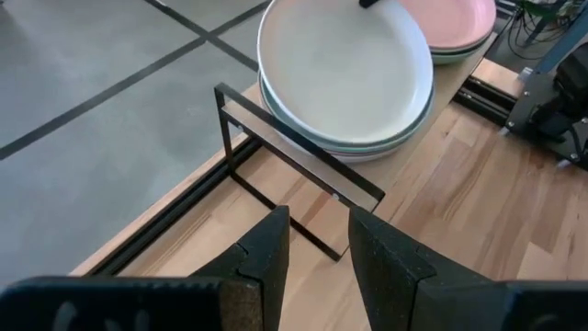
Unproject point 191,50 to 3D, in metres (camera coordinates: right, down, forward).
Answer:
(-0.689, -0.778, 1.952)

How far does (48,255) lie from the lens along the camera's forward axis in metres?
1.178

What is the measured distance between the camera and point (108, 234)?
1.233m

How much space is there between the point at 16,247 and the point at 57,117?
72.5 cm

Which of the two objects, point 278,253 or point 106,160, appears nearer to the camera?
point 278,253

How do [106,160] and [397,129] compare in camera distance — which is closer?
[397,129]

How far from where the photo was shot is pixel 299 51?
32.8 cm

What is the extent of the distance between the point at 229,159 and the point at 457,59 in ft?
1.094

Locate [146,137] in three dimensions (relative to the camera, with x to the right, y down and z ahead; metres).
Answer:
(-0.775, -0.159, 1.534)

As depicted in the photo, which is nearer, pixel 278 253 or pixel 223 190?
pixel 278 253

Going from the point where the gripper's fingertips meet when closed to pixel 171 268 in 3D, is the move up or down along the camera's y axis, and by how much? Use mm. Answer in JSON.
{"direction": "down", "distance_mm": 109}

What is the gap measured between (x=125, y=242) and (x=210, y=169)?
0.484ft

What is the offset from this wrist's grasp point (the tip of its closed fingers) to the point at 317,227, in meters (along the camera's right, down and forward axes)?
(0.020, 0.066, 0.317)

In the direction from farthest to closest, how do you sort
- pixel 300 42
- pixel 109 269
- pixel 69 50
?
pixel 69 50 > pixel 109 269 > pixel 300 42

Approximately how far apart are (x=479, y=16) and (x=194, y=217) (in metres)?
0.478

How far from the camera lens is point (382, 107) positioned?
319mm

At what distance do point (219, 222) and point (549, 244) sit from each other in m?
0.489

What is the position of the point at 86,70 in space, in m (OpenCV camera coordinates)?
(-1.268, -0.592, 1.783)

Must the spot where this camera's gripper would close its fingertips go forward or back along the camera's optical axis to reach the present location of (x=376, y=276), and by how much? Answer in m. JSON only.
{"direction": "back", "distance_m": 0.031}

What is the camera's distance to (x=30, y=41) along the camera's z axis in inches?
74.16

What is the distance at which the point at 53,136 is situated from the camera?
1504 mm

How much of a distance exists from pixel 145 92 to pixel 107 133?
0.335m

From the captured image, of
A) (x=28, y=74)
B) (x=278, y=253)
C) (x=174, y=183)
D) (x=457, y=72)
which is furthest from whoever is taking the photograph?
(x=28, y=74)

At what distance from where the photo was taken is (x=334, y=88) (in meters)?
0.331

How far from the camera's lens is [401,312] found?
0.066m

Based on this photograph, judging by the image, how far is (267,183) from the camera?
46.0 centimetres

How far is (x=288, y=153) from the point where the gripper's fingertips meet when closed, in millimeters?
202
